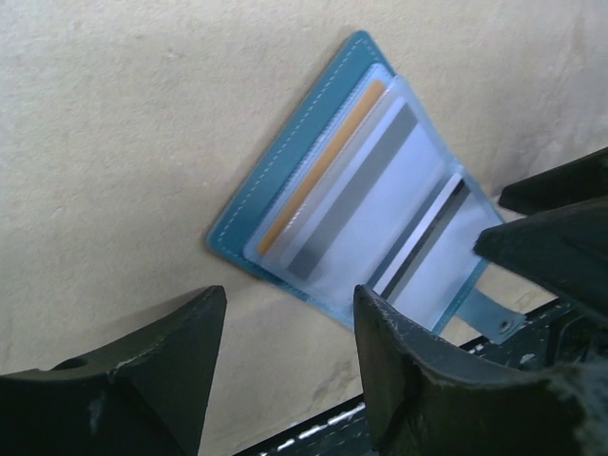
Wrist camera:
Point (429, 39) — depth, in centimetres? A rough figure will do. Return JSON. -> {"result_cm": 17}
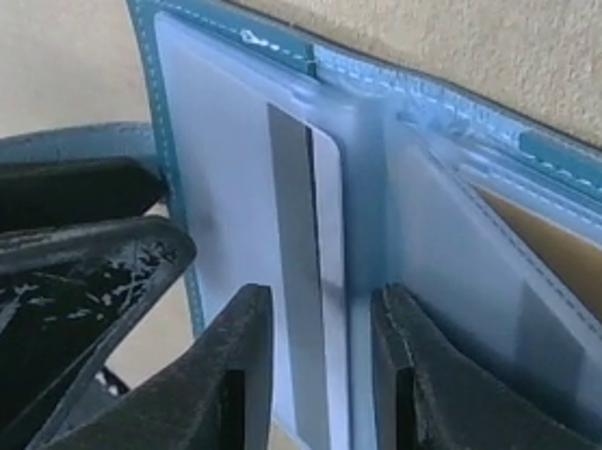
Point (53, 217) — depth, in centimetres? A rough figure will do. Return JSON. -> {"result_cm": 19}
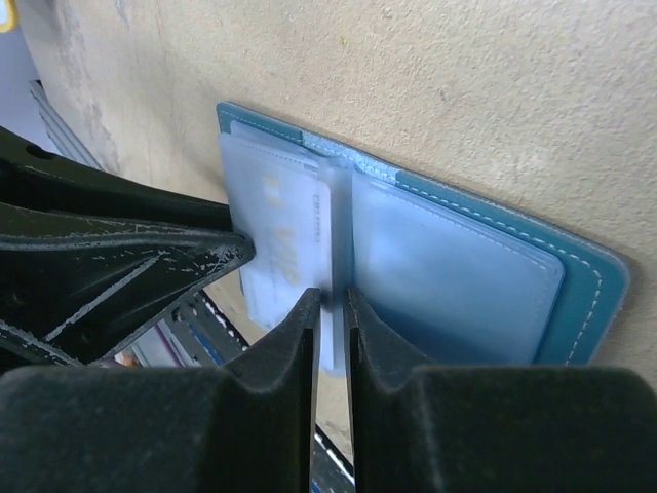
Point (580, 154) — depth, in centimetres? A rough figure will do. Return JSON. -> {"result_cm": 8}
